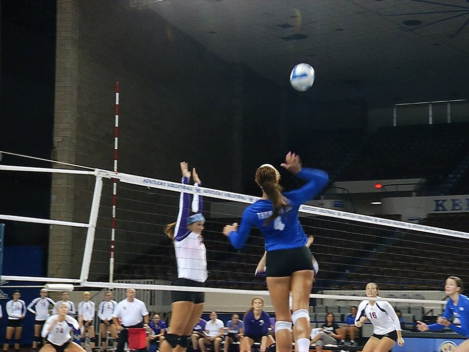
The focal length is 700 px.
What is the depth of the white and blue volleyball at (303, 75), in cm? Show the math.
Edge pixels: (302, 62), (302, 91)
Actual size ≈ 33.3 cm
Size in pixels = 91 - 62 = 29 px
Distance = focal length · actual size / size in pixels = 700 · 33.3 / 29 = 803.8 cm
